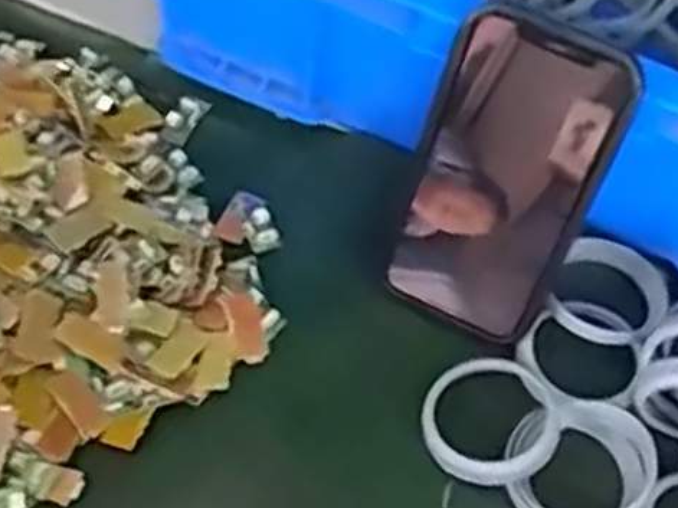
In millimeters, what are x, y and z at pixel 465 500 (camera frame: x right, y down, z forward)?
(54, 106, 435)

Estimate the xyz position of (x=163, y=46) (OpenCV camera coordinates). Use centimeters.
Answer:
(-9.7, -11.5, 56.1)

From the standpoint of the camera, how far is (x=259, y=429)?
44.2cm

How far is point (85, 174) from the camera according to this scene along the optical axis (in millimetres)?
501

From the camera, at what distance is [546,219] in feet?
1.455

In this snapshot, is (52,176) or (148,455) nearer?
(148,455)

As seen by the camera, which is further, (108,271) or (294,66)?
(294,66)

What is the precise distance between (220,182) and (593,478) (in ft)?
0.773

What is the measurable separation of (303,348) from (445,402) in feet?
0.229

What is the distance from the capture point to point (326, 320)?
482 millimetres

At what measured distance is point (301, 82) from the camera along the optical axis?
529 millimetres

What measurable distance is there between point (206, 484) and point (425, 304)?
13.5 centimetres

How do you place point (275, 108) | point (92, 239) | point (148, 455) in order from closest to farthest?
1. point (148, 455)
2. point (92, 239)
3. point (275, 108)

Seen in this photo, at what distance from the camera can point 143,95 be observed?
1.851 ft

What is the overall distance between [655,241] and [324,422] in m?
0.185

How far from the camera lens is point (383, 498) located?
0.430 m

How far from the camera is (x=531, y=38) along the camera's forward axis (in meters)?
0.413

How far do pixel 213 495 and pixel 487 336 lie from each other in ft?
0.486

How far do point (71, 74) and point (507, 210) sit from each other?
258mm

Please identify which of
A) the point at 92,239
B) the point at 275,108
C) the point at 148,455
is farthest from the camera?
the point at 275,108

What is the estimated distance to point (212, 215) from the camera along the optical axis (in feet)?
1.678

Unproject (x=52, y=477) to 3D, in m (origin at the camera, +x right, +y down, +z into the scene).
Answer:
(-0.120, 0.093, 0.423)

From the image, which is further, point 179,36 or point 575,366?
point 179,36
